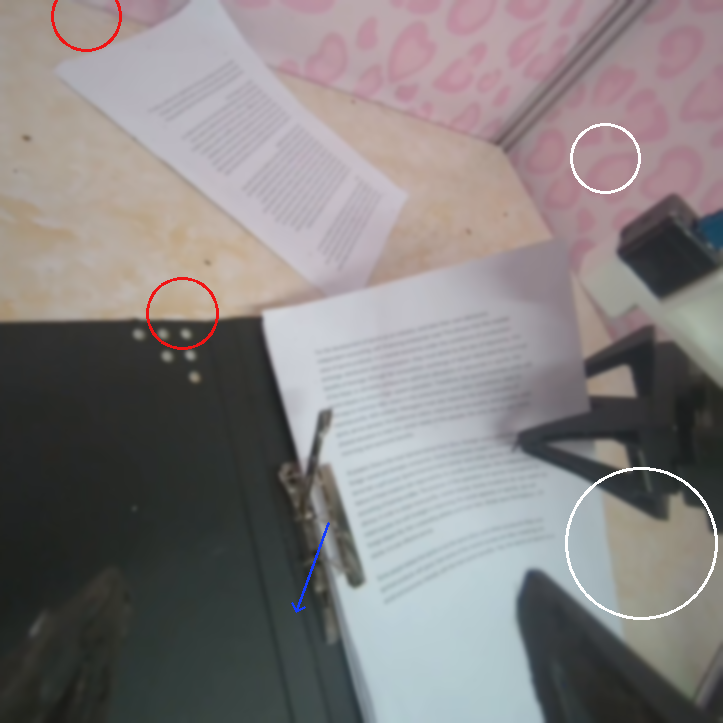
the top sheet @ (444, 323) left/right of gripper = right
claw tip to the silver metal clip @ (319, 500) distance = 164 mm
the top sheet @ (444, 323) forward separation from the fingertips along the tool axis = 209 mm
